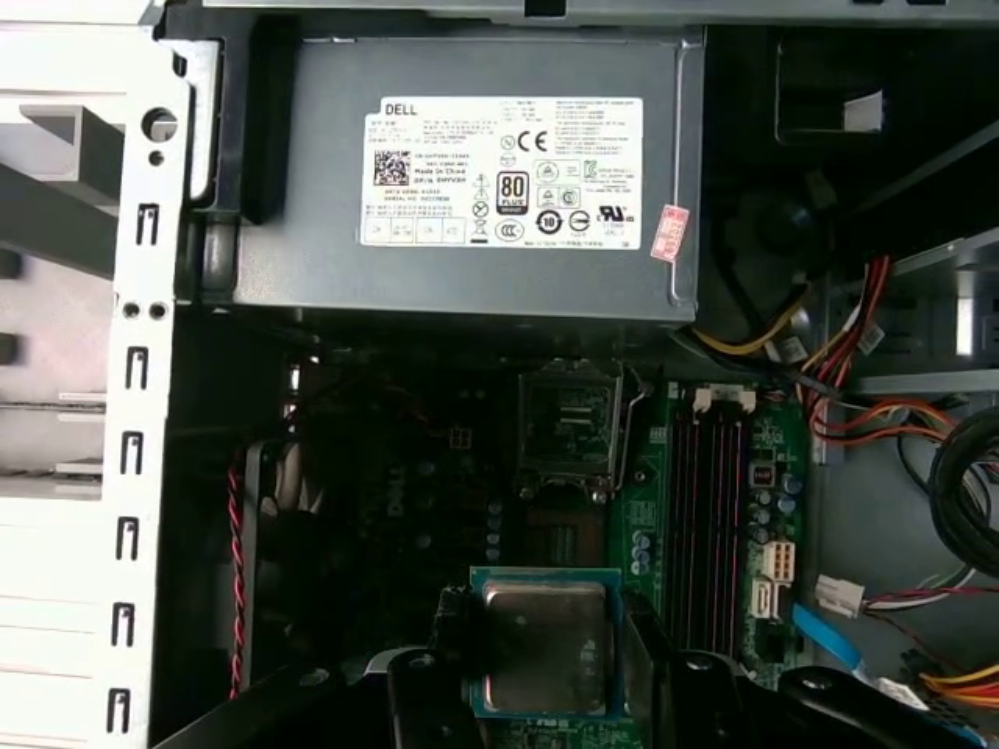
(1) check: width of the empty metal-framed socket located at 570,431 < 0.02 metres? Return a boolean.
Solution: False
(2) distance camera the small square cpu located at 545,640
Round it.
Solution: 0.15 metres
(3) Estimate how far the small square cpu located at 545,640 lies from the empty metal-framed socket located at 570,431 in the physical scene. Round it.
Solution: 0.16 metres
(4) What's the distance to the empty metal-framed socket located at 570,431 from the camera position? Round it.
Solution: 0.31 metres
